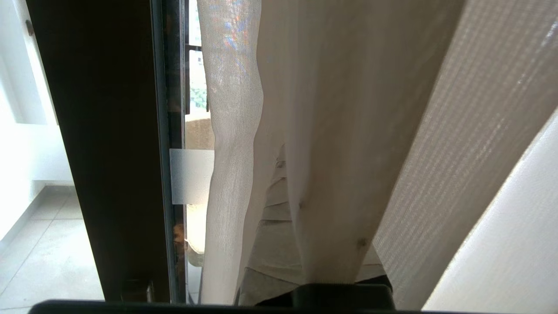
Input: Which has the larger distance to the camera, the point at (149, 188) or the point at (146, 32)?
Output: point at (149, 188)
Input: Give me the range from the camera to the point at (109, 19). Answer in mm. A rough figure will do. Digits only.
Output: 226
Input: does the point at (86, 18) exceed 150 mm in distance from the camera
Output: yes
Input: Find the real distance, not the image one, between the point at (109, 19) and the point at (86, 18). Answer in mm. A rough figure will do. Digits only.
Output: 17
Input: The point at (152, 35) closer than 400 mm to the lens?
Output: yes
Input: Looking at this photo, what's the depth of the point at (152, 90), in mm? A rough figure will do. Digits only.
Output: 229
